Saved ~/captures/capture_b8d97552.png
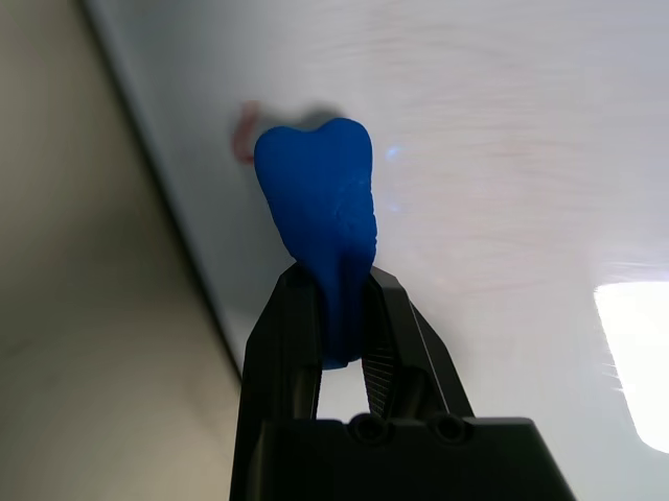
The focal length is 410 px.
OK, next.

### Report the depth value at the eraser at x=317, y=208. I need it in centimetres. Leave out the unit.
11.8

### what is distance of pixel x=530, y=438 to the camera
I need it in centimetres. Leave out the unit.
6.4

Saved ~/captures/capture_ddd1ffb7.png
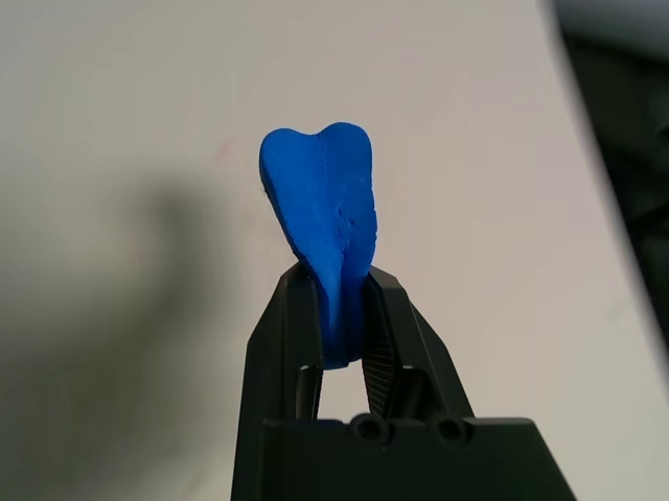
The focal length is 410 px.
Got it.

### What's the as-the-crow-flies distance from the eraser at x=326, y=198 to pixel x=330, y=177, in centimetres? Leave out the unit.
0.7

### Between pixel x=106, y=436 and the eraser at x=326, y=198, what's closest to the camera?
eraser at x=326, y=198

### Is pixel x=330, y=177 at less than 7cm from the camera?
nope

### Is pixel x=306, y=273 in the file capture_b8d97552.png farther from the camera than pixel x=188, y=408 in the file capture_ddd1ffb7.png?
nope

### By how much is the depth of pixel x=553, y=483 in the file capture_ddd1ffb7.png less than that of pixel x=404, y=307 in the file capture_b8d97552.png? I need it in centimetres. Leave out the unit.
4.6

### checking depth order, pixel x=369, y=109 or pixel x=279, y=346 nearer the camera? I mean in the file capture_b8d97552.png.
pixel x=279, y=346

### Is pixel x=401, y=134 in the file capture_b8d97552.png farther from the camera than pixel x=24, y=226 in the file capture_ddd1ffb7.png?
nope

